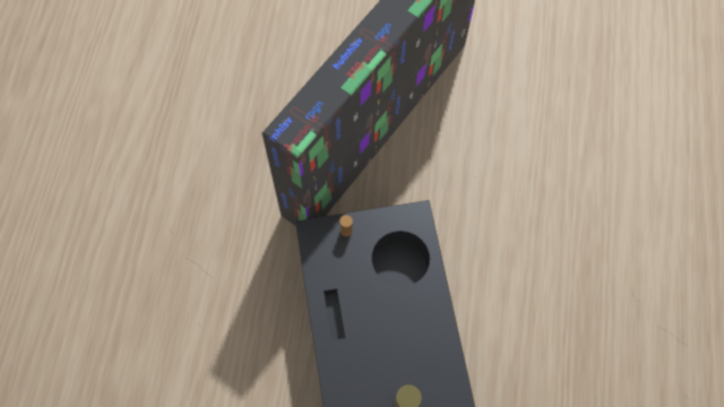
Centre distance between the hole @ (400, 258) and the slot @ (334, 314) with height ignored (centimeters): 5.1 cm
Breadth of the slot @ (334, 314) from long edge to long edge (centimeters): 0.8 cm
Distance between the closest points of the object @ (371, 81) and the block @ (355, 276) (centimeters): 0.5 cm
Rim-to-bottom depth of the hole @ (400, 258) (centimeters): 2.2 cm
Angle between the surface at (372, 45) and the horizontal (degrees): 0 degrees
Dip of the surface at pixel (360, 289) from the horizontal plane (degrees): 0 degrees
